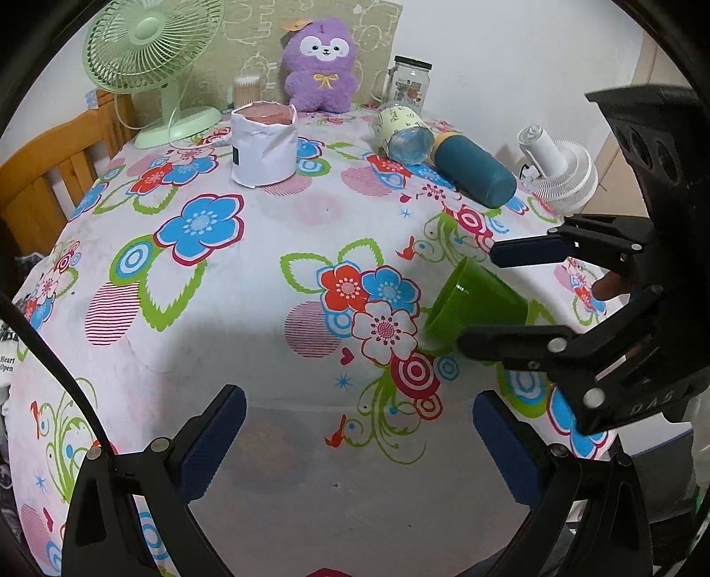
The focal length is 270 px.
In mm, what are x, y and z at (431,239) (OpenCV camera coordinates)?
(65, -61, 226)

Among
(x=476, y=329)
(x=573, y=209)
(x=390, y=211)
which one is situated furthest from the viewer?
(x=573, y=209)

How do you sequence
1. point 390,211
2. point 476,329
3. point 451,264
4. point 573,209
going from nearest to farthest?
point 476,329
point 451,264
point 390,211
point 573,209

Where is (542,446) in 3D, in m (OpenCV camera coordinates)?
(0.059, 0.044, 0.065)

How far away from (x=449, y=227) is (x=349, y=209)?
95 mm

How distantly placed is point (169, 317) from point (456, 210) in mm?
279

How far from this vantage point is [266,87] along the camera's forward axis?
1.334 feet

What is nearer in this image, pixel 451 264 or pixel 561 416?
pixel 561 416

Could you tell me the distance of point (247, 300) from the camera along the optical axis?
0.536ft

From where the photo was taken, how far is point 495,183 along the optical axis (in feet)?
0.82

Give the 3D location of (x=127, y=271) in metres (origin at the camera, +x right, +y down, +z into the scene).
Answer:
(-0.184, -0.030, 0.159)

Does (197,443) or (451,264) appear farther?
(451,264)

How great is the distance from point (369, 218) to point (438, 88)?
23.00 inches

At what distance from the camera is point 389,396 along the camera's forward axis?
143mm

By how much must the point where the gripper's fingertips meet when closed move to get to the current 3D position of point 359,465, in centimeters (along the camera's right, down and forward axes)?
(0.1, 4.2, -1.1)

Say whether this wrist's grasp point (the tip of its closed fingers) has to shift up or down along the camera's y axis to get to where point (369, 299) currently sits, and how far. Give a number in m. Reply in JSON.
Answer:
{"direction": "up", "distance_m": 0.041}

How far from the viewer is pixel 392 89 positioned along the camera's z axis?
38.7 centimetres

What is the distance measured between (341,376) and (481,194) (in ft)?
0.84

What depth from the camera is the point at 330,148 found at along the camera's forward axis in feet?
1.00

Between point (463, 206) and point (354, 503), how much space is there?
0.29 meters

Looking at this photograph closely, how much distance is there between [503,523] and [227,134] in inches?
20.84

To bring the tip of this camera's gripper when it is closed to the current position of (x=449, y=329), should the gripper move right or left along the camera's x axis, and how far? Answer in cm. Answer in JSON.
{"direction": "right", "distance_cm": 4.8}

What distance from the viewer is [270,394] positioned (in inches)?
5.25

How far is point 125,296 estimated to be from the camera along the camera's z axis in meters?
0.15

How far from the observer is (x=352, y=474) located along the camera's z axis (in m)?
0.12

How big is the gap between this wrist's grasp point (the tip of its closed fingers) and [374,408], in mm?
21
